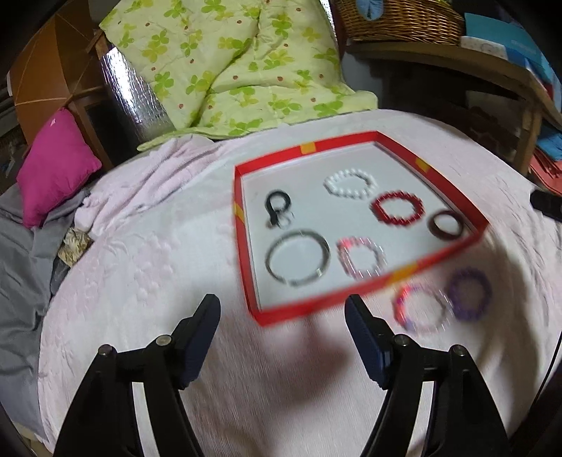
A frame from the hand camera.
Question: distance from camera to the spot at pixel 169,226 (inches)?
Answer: 12 inches from the camera.

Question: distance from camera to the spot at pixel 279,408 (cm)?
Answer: Close to 13 centimetres.

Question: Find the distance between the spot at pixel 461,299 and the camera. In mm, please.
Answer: Its depth is about 140 millimetres.

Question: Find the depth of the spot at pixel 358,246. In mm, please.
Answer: Roughly 206 millimetres from the viewpoint.

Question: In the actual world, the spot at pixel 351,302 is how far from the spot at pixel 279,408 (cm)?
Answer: Roughly 10 centimetres in a straight line.

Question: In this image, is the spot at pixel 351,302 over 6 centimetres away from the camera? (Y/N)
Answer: Y.

